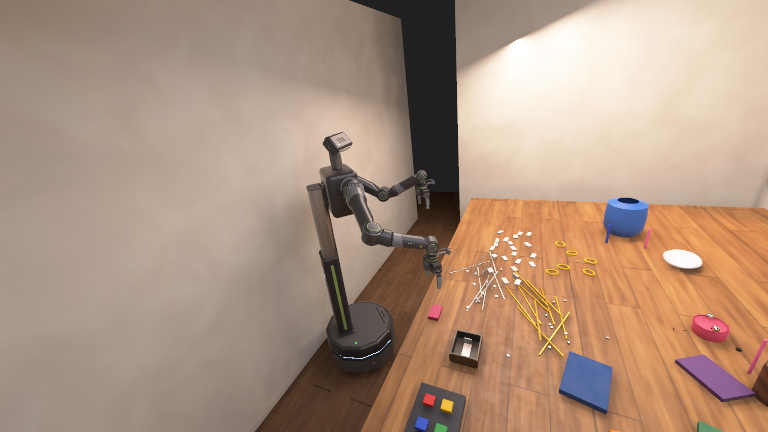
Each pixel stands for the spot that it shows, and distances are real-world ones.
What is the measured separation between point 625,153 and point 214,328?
3.491 metres

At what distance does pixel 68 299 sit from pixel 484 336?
5.518 ft

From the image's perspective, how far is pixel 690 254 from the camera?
5.721 feet

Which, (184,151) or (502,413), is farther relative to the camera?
(184,151)

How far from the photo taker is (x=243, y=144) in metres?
1.691

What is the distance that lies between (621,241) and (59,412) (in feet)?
9.798

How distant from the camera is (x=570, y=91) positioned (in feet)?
8.824

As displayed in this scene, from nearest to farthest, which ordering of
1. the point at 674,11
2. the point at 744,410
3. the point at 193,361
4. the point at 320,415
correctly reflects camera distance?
the point at 744,410, the point at 193,361, the point at 320,415, the point at 674,11

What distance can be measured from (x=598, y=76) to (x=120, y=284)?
3533mm

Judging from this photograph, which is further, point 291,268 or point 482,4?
point 482,4

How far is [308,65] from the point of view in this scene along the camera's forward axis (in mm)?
2138

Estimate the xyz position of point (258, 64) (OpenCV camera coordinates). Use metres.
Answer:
(-0.734, -0.886, 1.749)

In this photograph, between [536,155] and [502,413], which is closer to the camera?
[502,413]

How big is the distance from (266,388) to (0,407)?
4.038ft

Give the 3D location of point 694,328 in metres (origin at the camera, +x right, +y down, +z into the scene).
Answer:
(1.362, 0.493, 1.311)

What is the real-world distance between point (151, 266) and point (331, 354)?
4.977 ft

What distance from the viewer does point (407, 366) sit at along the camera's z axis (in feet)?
4.401

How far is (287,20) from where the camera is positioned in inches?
76.04

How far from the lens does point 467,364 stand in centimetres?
129.9

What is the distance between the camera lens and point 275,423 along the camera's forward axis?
1931 millimetres

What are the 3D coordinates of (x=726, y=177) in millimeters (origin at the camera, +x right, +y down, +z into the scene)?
(2860, -322, 2497)

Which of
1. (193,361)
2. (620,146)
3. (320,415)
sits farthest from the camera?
(620,146)

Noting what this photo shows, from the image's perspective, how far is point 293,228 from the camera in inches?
82.78
